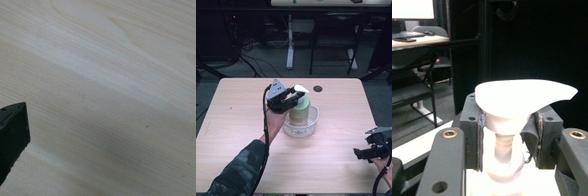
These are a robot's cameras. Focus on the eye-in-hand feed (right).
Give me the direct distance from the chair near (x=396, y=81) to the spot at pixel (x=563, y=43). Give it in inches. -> roughly 44.1 inches
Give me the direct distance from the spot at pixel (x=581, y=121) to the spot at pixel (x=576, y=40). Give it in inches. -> roughly 18.8 inches
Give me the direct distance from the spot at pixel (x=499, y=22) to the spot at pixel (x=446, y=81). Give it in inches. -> roughly 53.2 inches
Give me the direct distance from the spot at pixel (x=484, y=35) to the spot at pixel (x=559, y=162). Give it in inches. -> roughly 51.5 inches
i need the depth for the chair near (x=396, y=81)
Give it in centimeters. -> roughly 123.9 centimeters
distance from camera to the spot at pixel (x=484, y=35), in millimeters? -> roughly 1291 millimeters
